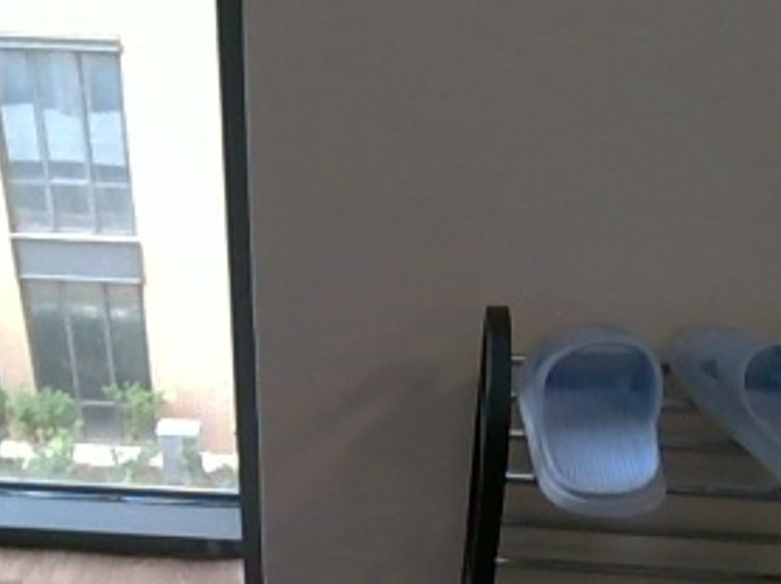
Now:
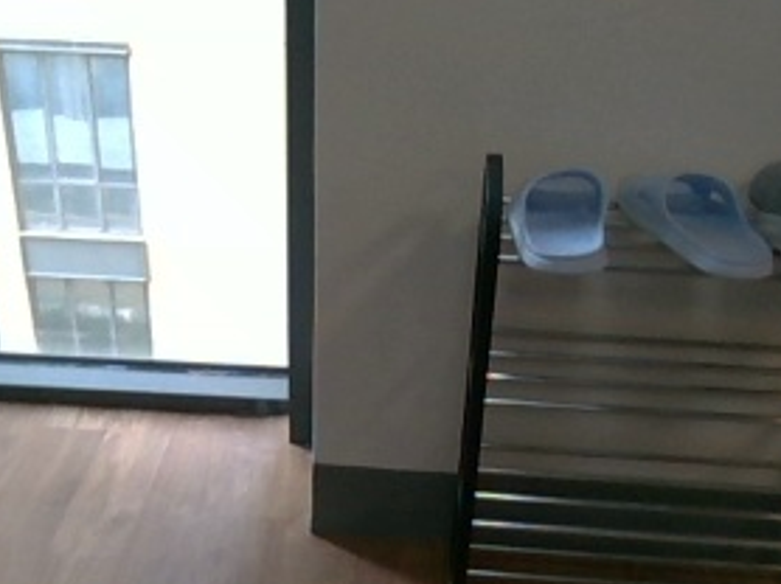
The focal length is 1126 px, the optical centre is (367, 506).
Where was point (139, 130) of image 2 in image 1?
[130, 129]
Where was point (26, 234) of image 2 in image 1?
[18, 235]
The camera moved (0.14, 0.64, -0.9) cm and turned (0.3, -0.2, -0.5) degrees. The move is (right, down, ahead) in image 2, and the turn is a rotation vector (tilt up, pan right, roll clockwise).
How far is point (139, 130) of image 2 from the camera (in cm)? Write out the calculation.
Match in image 1: (130, 129)
Lens distortion: small
Corrected for the turn = (130, 129) rotated by (-0.3, 0.2, 0.5) degrees = (138, 134)
Parallax in y = 134 - 130 = 4 px, too small to triangulate
Depth ~ 158.2 cm
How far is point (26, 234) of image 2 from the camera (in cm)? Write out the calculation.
Match in image 1: (18, 235)
Lens distortion: small
Corrected for the turn = (18, 235) rotated by (-0.3, 0.2, 0.5) degrees = (25, 239)
Parallax in y = 239 - 234 = 5 px, too small to triangulate
Depth ~ 169.8 cm
